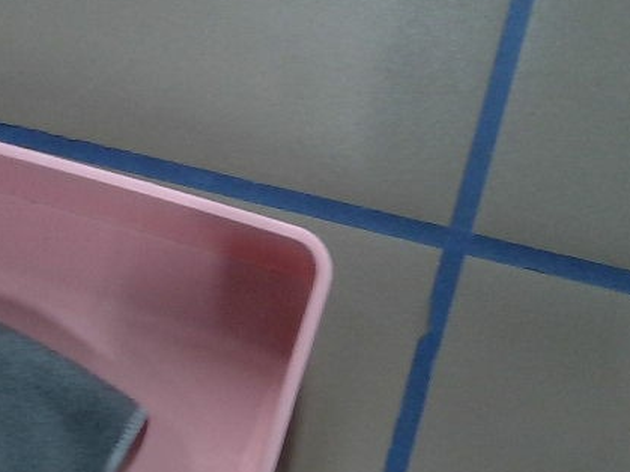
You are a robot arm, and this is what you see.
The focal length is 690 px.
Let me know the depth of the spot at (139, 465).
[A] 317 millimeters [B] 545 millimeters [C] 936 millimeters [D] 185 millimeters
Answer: [A]
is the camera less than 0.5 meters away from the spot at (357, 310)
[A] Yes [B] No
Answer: [A]
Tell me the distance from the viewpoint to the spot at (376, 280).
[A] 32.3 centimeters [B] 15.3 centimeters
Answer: [A]
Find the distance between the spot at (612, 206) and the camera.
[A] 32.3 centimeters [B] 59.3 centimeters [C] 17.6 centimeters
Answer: [A]
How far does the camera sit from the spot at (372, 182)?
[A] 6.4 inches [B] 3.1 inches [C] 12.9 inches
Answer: [C]
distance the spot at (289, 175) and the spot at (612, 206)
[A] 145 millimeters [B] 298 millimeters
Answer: [A]
